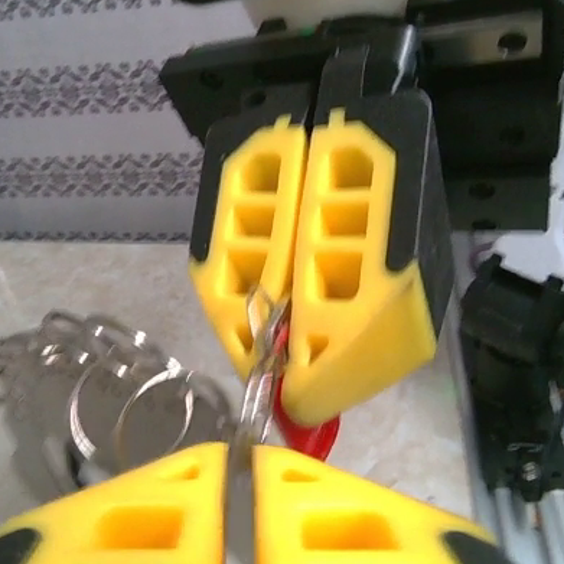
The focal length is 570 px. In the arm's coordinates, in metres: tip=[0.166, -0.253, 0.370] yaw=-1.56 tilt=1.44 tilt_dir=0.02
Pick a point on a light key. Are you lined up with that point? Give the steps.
Light key: pixel (257, 401)
Where the gripper would land if lowered vertically: below the picture
Gap right in the picture ≈ 0.003 m
Gap up in the picture ≈ 0.020 m
Picture right, in the arm's axes = (cos(yaw), sin(yaw)) = (cos(-1.56), sin(-1.56)) = (0.011, -1.000)
Picture up, in the arm's axes = (-sin(yaw), cos(yaw)) = (1.000, 0.011)
Move = gap right × picture right + gap up × picture up = 0.003 × (0.011, -1.000) + 0.020 × (1.000, 0.011) = (0.020, -0.003) m
Target = tip + move = (0.166, -0.253) + (0.020, -0.003) = (0.186, -0.256) m
Distance to move = √(0.020² + (-0.003)²) = 0.02022 m
Lined up (within 0.02 m)? 0.02022 ≥ 0.02, so no
